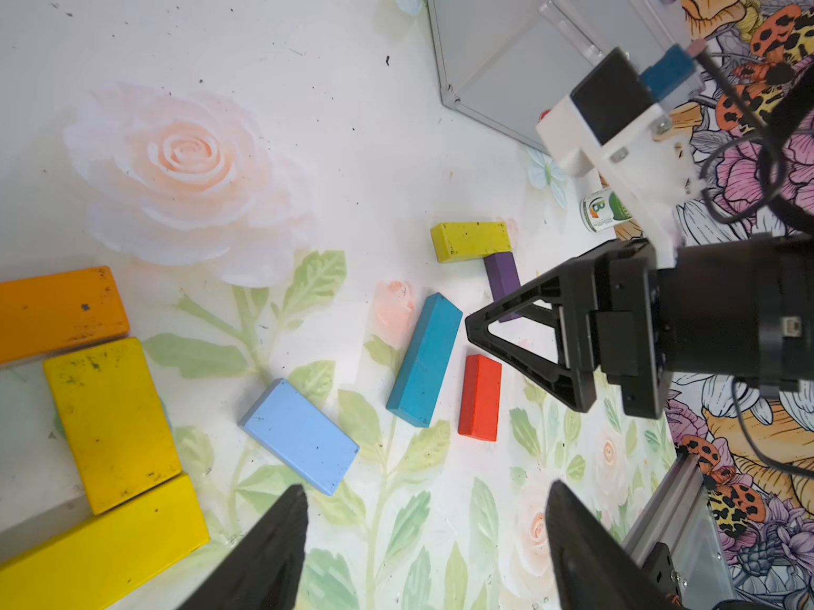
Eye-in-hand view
### Looking at the image, is the short yellow block at (112,424) situated on the gripper's left or right?
Options: right | left
left

### Looking at the image, is the long yellow block at (96,551) situated on the gripper's left or right?
Options: right | left
left

### Looking at the image, is the orange block at (24,319) situated on the gripper's left or right?
Options: left | right
left

